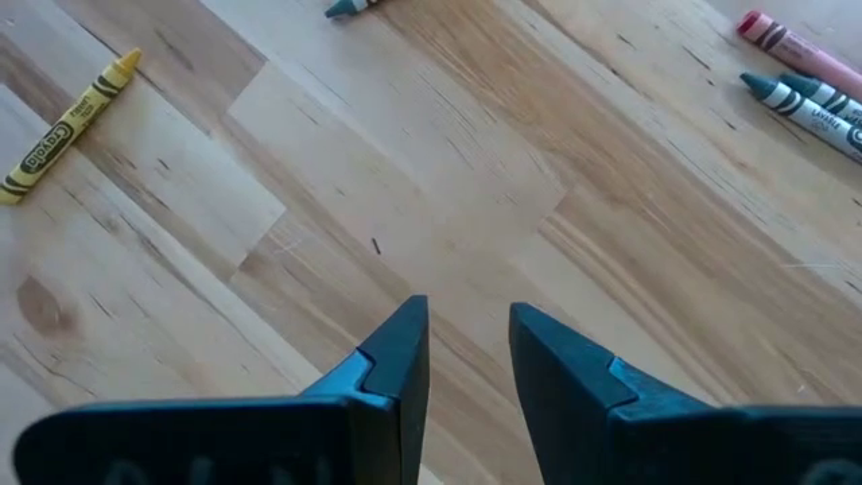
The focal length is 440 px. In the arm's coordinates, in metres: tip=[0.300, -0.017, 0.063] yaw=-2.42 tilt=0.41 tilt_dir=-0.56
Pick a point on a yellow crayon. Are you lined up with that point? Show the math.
Yellow crayon: pixel (112, 81)
Going straight down, the gripper lands at: (486, 294)
Error right in the image ~ -0.163 m
Error up in the image ~ 0.093 m
Image right, in the arm's axes = (cos(yaw), sin(yaw)) = (cos(-2.42), sin(-2.42)) = (-0.751, -0.661)
Image up, in the arm's axes = (-sin(yaw), cos(yaw)) = (0.661, -0.751)
Move = error right * image right + error up * image up = -0.163 * (-0.751, -0.661) + 0.093 * (0.661, -0.751) = (0.184, 0.038) m
Target = tip + move = (0.300, -0.017) + (0.184, 0.038) = (0.484, 0.021) m
Distance to move = sqrt(0.184**2 + 0.038**2) = 0.188 m
Lined up (within 0.02 m)? 0.188 >= 0.02, so no
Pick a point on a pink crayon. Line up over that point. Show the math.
Pink crayon: pixel (791, 49)
Going straight down, the gripper lands at: (486, 294)
Error right in the image ~ 0.120 m
Error up in the image ~ 0.099 m
Image right, in the arm's axes = (cos(yaw), sin(yaw)) = (cos(-2.42), sin(-2.42)) = (-0.751, -0.661)
Image up, in the arm's axes = (-sin(yaw), cos(yaw)) = (0.661, -0.751)
Move = error right * image right + error up * image up = 0.120 * (-0.751, -0.661) + 0.099 * (0.661, -0.751) = (-0.025, -0.154) m
Target = tip + move = (0.300, -0.017) + (-0.025, -0.154) = (0.275, -0.171) m
Distance to move = sqrt((-0.025)**2 + (-0.154)**2) = 0.156 m
Lined up already (within 0.02 m)? 0.156 >= 0.02, so no
